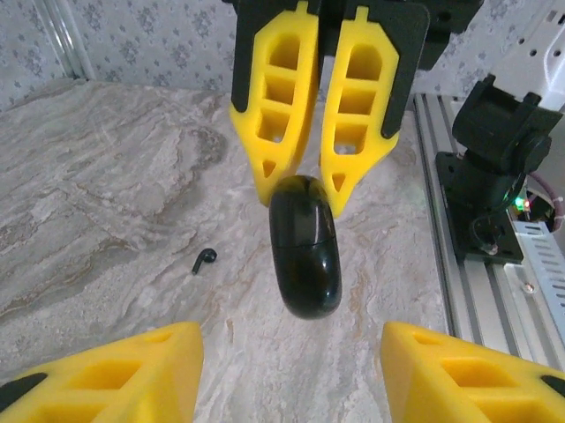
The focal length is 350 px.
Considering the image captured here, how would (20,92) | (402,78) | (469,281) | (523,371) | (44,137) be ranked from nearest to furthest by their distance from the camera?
(523,371) < (402,78) < (469,281) < (44,137) < (20,92)

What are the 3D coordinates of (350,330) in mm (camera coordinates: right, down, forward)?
(59, 108, 316)

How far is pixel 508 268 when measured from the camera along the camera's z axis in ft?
1.21

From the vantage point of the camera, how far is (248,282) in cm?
35.2

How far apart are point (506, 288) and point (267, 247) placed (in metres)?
0.25

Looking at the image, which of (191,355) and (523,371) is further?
(191,355)

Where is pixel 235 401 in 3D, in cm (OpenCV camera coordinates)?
(-4.1, 14.9, 27.1)

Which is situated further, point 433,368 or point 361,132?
point 361,132

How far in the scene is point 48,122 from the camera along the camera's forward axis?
577 mm

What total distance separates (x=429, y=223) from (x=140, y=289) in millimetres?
332

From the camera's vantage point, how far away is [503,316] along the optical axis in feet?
1.08

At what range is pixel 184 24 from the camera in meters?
0.67

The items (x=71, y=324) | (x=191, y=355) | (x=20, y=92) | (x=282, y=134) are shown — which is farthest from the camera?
(x=20, y=92)

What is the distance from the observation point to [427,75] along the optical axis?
650mm

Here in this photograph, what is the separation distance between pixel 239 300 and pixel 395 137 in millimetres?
262

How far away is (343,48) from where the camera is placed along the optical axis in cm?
10.8

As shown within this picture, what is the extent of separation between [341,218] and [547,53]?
0.25 m

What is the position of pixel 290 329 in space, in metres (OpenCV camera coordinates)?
(0.003, 0.107, 0.316)

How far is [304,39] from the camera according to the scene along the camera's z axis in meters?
0.11

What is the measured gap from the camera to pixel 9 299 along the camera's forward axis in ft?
1.09

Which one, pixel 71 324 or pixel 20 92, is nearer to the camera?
pixel 71 324

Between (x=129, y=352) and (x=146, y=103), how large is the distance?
2.104 feet
